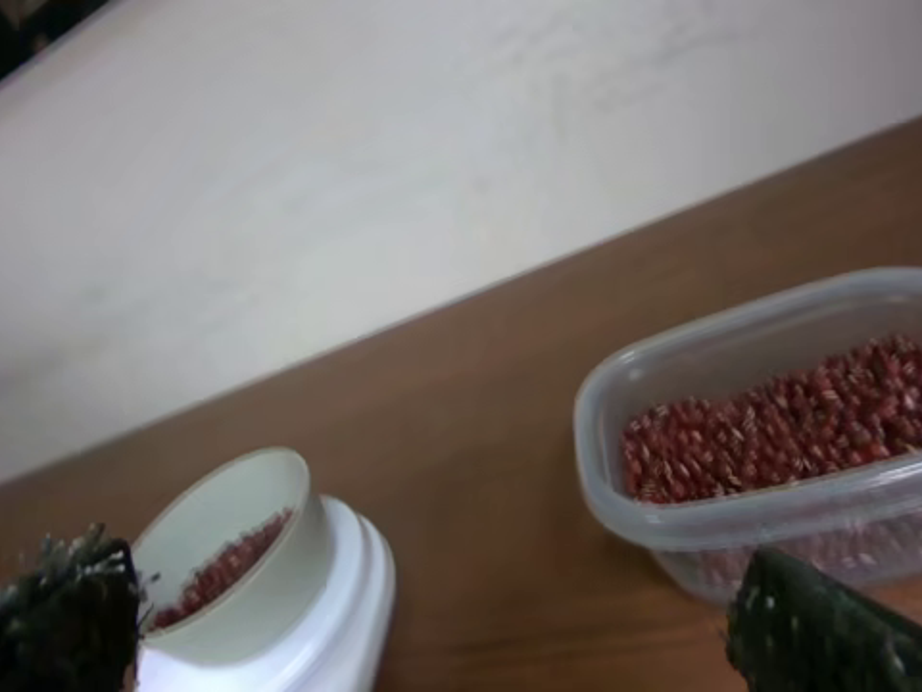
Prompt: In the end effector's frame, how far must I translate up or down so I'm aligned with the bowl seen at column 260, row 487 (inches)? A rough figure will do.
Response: 6 in down

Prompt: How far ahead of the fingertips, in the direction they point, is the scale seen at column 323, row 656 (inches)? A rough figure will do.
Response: 5 in

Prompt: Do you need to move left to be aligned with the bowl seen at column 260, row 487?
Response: yes

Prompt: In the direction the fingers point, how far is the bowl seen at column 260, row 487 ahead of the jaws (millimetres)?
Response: 232 mm

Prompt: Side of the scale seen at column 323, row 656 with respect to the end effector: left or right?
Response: left

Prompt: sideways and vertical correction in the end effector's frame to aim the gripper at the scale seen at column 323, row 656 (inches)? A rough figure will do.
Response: 2 in left, 7 in down

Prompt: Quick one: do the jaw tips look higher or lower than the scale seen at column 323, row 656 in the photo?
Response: higher

